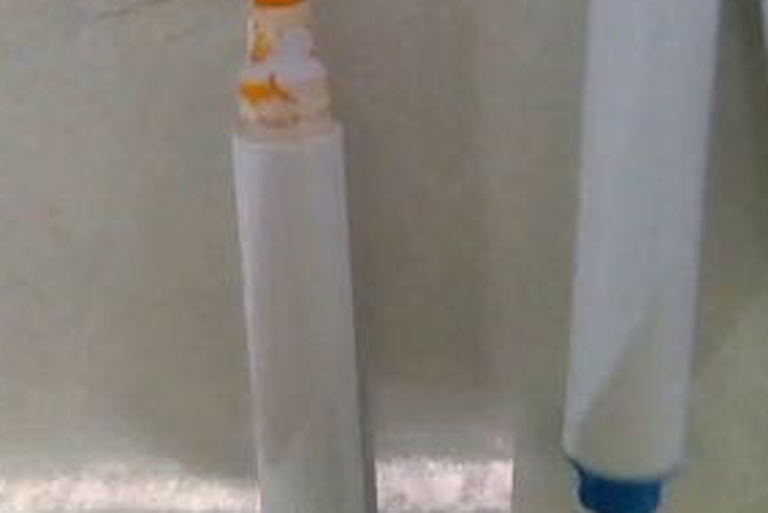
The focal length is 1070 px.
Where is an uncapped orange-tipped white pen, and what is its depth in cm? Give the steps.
Pixel: (305, 470)
Edges: (252, 390), (360, 382)
Apparent size = √((360 − 252)² + (390 − 382)²) = 108 px
True size ≈ 1.0 cm
Depth = focal length × true size / apparent size = 1070 × 1.0 / 108 = 9.9 cm
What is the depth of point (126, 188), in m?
0.095
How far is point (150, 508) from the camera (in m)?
0.106
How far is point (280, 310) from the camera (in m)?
0.097
